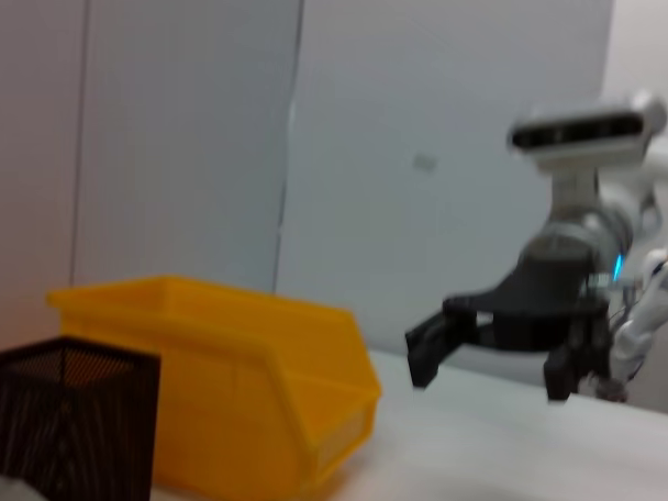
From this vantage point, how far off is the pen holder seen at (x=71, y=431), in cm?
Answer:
33.3 cm
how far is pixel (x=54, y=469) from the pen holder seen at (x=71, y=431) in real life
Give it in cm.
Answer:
2.3 cm
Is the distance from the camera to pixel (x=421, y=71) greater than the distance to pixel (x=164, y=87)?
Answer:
yes
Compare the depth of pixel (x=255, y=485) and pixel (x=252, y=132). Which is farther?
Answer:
pixel (x=252, y=132)
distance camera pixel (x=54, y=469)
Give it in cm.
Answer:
33.8 cm
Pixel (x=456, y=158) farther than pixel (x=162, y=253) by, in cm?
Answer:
17.2 cm
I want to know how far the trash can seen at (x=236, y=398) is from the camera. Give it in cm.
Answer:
43.3 cm
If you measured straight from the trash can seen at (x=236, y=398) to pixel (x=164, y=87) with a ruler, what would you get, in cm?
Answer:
37.4 cm
